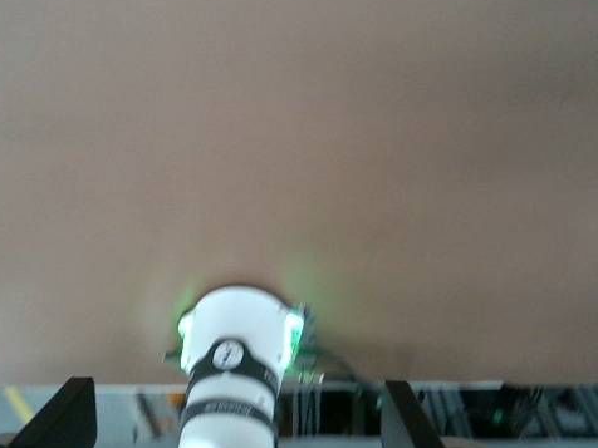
Next, the distance between the point at 10,383 and the point at 6,290. In inches, please. Leave out the unit.
9

Judge whether the point at 10,383 lies more than 70 in away from the camera. Answer yes or no.
no

At what distance from the camera does the point at 457,47 appear, in inches? Leave out the unit.
19

Answer this for the image: the point at 530,341 closer to the camera than the point at 275,11? Answer yes or no.
no

What is the distance between the point at 457,47 and the point at 45,424, measured point to point, in inches? Leave out the unit.
19

From this vantage point, how far off is the point at 57,151, in inches? Leave out the unit.
22

